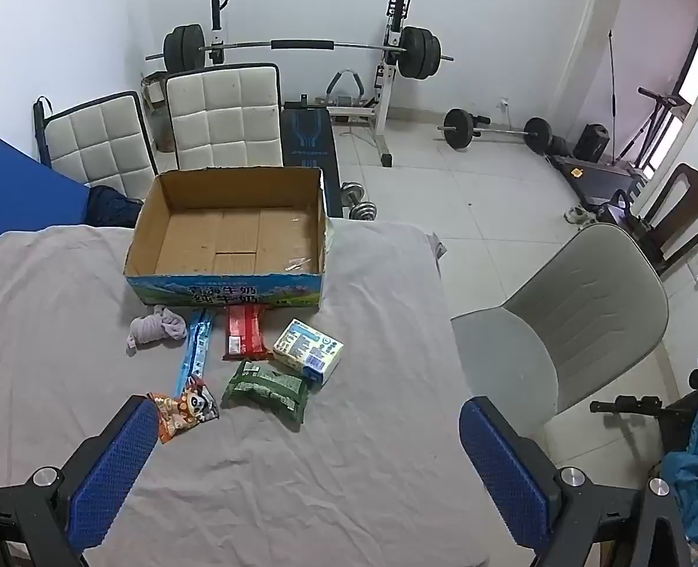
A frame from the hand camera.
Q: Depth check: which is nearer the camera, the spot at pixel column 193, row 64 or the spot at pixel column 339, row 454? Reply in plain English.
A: The spot at pixel column 339, row 454 is the nearer one.
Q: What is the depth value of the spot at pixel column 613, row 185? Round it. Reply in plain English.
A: Approximately 2.3 metres.
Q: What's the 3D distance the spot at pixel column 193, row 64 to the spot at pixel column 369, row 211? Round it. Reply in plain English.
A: roughly 1.2 metres
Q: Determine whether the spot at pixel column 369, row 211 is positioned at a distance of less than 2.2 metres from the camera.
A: Yep
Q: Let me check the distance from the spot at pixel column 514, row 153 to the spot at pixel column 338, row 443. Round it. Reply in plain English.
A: Somewhere around 2.6 metres.
